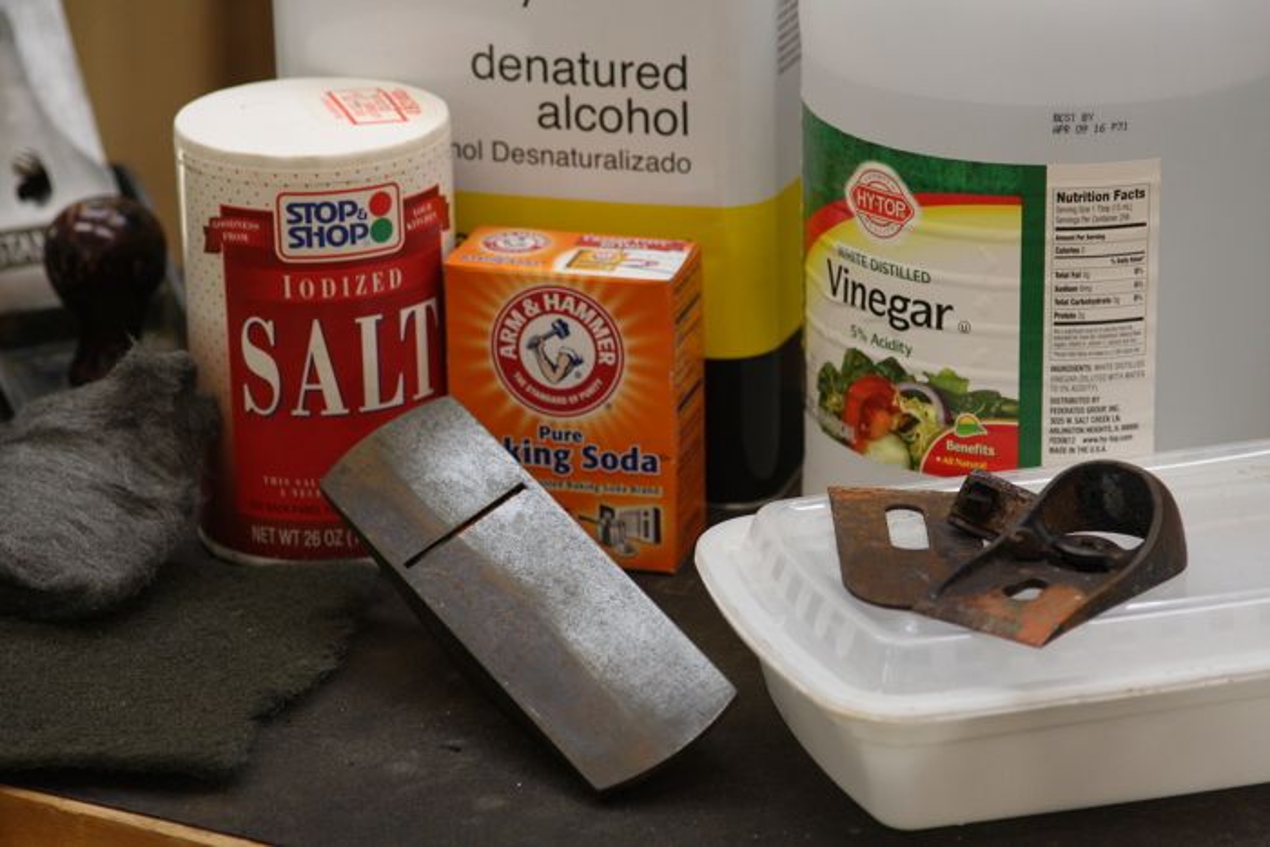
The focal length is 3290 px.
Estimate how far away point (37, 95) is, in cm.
112.7
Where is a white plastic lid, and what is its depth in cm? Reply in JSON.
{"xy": [309, 122], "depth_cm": 98.8}
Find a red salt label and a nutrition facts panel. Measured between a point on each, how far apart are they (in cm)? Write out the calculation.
Red salt label: at (316, 367), depth ≈ 97.7 cm
Nutrition facts panel: at (1098, 311), depth ≈ 93.6 cm
Difference in the image plane ≈ 22.7 cm
Depth difference = 97.7 - 93.6 = 4.1 cm
Straight-line distance = √(difference in the image plane² + depth difference²) = √(22.7² + 4.1²) = 23.1 cm
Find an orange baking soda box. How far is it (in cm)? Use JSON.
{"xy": [590, 376], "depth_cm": 98.4}
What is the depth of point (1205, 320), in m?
0.948
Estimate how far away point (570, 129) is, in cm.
102.2
